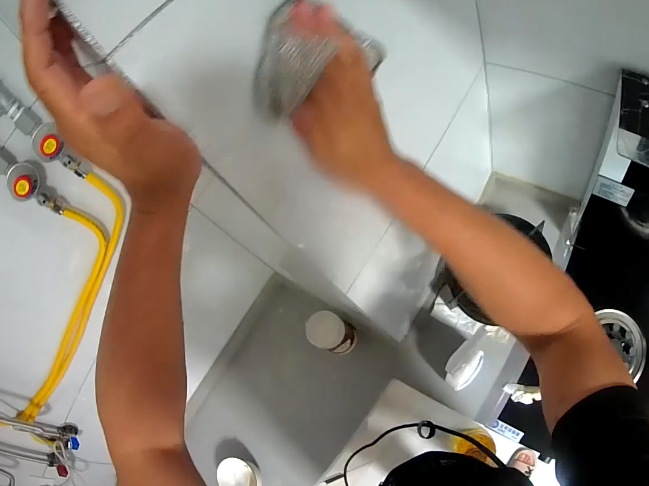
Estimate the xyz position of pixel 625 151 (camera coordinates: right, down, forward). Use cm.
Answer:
(38.8, -11.2, 31.4)

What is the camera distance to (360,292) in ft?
1.711

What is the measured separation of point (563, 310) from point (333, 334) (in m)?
0.561

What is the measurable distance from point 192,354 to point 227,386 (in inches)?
5.35

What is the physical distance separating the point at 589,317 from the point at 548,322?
4.5cm

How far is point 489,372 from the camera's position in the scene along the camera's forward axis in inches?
27.92

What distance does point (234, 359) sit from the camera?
951 mm

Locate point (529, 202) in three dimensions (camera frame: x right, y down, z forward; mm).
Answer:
(545, -103, 810)

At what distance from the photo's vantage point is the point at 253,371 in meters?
0.916

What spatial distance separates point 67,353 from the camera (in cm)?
58.3

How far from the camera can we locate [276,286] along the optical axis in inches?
39.41

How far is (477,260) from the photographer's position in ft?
1.023

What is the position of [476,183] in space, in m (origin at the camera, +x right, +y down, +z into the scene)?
(0.394, -0.151, 0.836)

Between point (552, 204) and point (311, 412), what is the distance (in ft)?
2.734

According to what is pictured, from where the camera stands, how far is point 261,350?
93.7 centimetres

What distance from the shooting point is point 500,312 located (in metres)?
0.315
